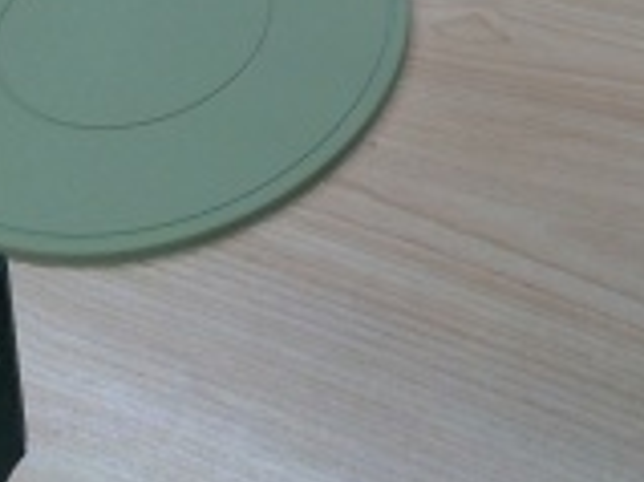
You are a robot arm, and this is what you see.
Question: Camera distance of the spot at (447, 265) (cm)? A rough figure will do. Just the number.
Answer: 21

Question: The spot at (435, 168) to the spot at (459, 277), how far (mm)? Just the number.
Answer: 32

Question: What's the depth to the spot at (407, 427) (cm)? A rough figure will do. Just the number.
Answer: 19

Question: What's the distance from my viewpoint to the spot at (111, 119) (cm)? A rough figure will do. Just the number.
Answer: 24

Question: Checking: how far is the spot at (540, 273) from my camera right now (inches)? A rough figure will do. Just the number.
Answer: 8

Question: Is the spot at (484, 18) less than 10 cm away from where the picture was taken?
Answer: no

